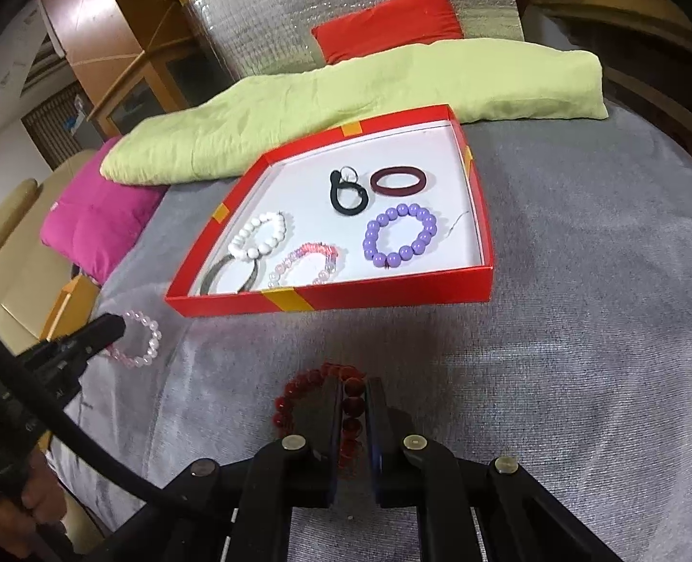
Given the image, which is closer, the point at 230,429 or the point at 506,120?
the point at 230,429

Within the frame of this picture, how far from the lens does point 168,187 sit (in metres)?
0.540

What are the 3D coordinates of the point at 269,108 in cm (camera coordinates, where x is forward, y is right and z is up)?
(39.4, -11.7, 27.0)

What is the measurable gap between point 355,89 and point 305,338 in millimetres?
348

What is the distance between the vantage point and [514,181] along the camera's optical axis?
8.63 inches

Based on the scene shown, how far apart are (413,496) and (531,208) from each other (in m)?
0.216

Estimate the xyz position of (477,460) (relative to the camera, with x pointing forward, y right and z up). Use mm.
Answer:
(106, 60, -80)

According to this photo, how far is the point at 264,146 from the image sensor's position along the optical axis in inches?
15.24

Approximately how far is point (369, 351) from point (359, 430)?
0.184 ft

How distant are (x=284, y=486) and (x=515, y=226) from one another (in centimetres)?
20.9

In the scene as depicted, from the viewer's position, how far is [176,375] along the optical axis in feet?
0.688

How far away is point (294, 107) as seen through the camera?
0.377m

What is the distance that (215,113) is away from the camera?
480mm

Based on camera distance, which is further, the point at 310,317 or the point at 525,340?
the point at 310,317

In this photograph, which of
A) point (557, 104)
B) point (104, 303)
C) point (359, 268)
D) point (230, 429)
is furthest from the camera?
point (104, 303)

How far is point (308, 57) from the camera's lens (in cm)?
76.2

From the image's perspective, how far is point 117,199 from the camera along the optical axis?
18.42 inches

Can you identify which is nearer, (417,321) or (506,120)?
(417,321)

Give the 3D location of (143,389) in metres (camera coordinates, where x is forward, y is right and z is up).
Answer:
(0.214, -0.190, -0.096)

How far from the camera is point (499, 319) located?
14.8cm

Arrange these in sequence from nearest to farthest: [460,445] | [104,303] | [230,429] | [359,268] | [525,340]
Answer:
1. [460,445]
2. [525,340]
3. [230,429]
4. [359,268]
5. [104,303]

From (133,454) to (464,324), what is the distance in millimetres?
281

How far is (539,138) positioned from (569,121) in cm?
9.7
